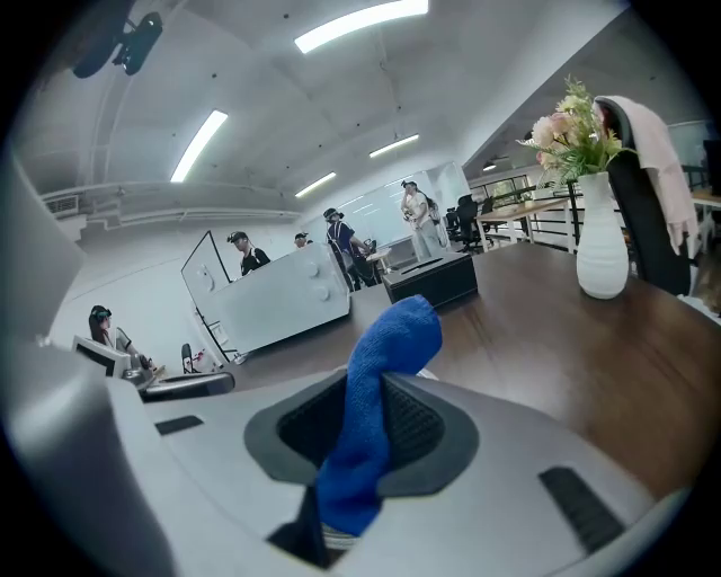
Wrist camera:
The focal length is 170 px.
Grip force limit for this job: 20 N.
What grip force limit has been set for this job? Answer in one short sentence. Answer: The grip force limit is 20 N.
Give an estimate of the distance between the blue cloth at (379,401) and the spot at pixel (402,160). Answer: 5.66 metres
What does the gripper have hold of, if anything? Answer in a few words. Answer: A blue cloth
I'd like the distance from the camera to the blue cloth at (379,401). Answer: 0.09 metres
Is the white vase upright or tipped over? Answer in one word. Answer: Upright
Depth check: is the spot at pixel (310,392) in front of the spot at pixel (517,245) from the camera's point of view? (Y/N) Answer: Y
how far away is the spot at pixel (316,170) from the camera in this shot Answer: 4.31 metres
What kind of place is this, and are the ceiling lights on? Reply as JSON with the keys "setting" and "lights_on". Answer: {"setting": "office or workspace", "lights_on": true}
